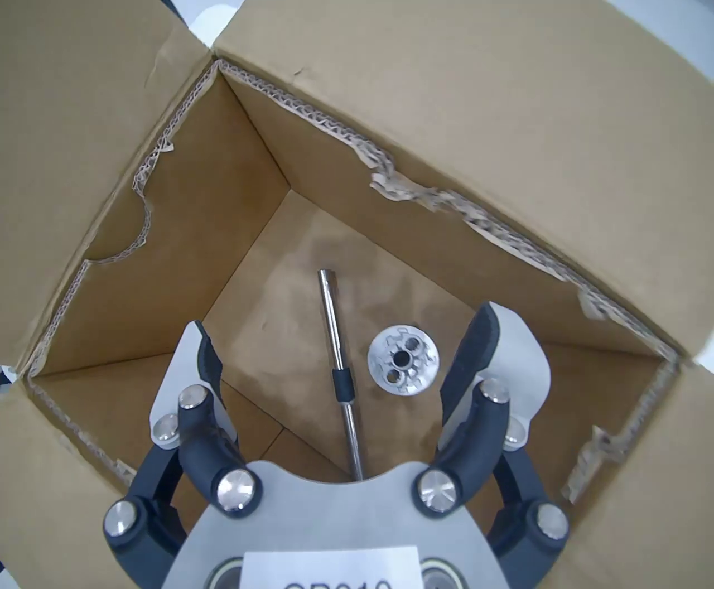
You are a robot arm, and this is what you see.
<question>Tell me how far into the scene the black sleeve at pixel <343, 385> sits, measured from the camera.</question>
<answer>Somewhere near 0.266 m.</answer>
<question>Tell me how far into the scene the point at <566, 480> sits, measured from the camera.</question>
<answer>Somewhere near 0.141 m.</answer>
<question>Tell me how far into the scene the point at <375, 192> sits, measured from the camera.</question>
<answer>Somewhere near 0.170 m.</answer>
